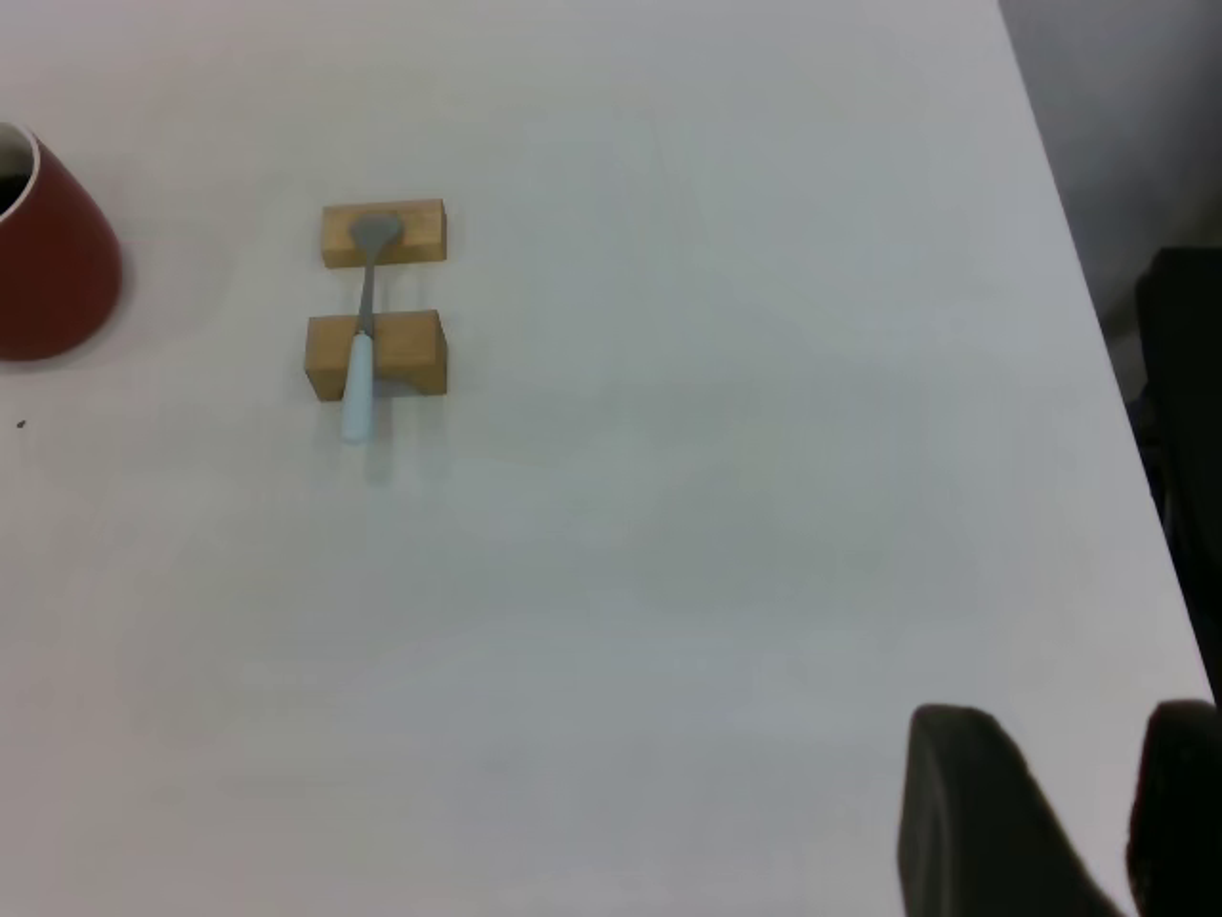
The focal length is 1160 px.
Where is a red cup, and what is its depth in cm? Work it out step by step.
Location: (62, 266)
Opposite edges: (61, 163), (61, 352)
Apparent size = 352 - 163 = 189 px
Real size ~ 9.5 cm
Distance from the camera = focal length * real size / apparent size = 1160 * 9.5 / 189 = 58.3 cm
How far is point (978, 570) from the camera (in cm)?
53.8
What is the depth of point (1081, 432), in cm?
57.3
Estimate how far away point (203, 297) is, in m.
0.618
